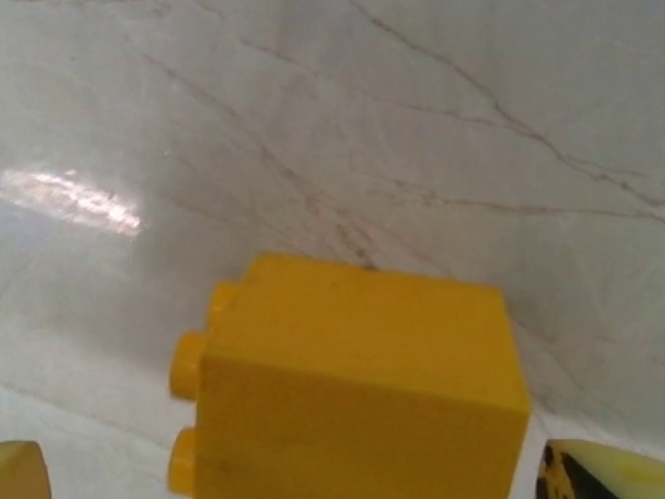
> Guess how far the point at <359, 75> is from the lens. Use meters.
Around 0.093 m.
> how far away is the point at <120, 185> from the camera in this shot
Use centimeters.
10.4 cm, roughly.
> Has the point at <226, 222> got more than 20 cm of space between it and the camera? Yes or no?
no
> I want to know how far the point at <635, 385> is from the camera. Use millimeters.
Close to 106 mm.
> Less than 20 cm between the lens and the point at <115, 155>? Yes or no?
yes
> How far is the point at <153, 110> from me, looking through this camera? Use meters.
Its depth is about 0.098 m.
